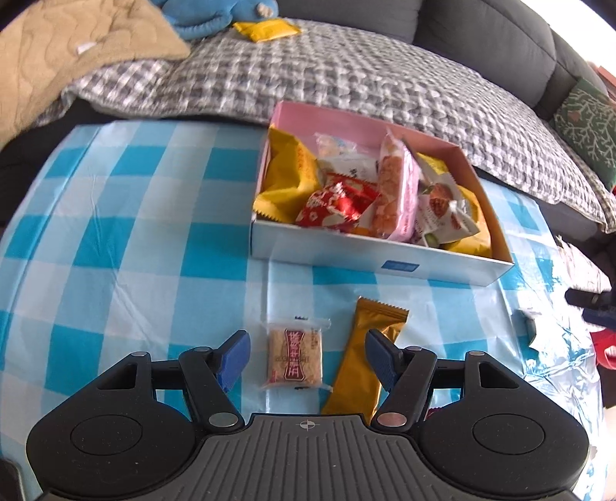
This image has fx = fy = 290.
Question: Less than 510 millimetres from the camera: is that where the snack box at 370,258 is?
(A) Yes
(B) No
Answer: A

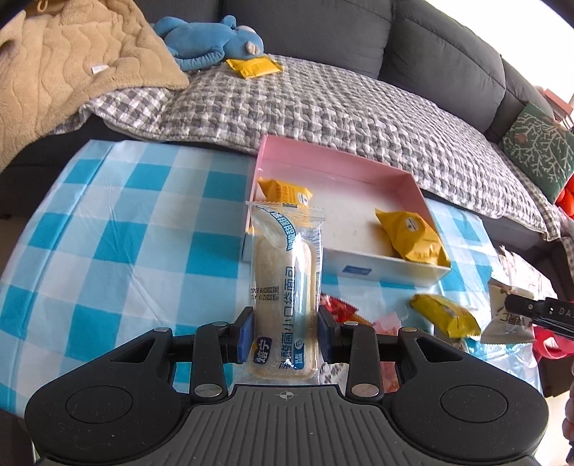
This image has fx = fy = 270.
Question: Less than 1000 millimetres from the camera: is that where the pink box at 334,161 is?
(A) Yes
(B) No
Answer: A

